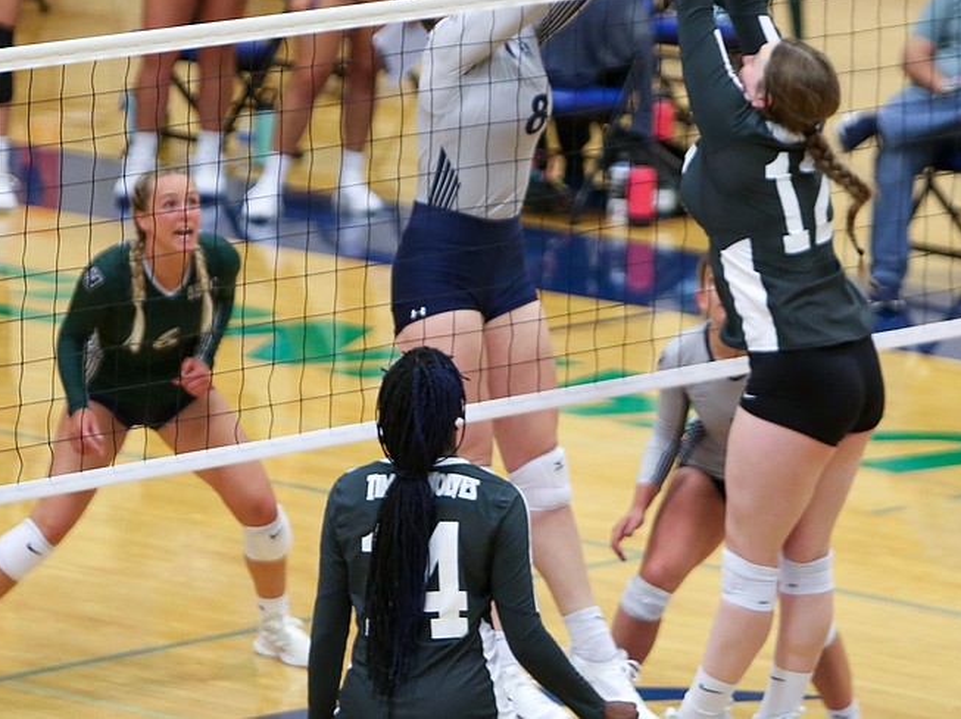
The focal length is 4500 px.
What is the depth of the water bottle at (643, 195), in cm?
1937.5
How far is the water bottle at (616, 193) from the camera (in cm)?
1968.7
